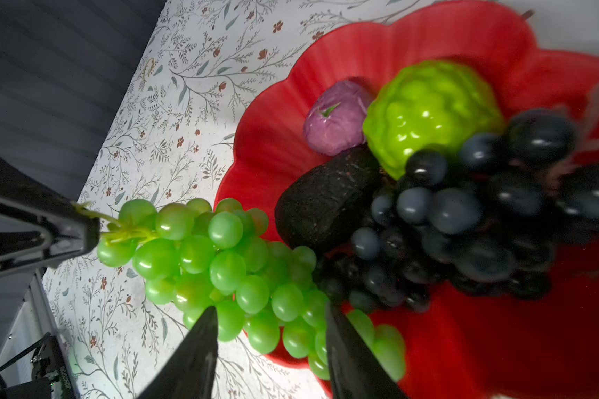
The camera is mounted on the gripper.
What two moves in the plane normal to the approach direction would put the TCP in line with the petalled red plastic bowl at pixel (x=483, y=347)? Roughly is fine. right by 4 in, down by 1 in
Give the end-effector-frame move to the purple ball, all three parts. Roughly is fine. right by 2 in, up by 2 in, forward by 4 in
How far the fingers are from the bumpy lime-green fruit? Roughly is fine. ~5 in
